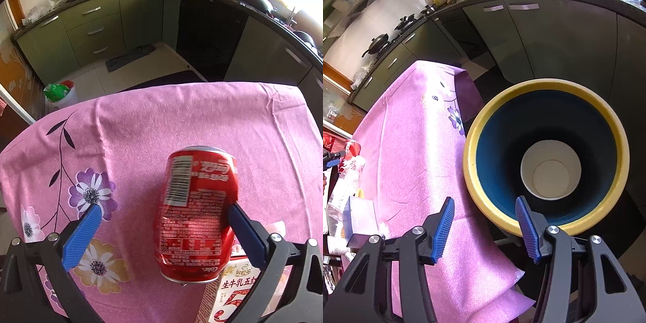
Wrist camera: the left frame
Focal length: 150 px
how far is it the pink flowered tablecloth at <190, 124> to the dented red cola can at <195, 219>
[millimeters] 113 millimeters
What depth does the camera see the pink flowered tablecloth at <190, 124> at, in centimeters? 17.7 centimeters
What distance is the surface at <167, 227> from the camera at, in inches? 4.2 inches
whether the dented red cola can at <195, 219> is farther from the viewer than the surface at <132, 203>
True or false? false
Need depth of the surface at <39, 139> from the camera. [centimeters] 14.9 centimeters
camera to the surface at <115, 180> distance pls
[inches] 6.3 inches
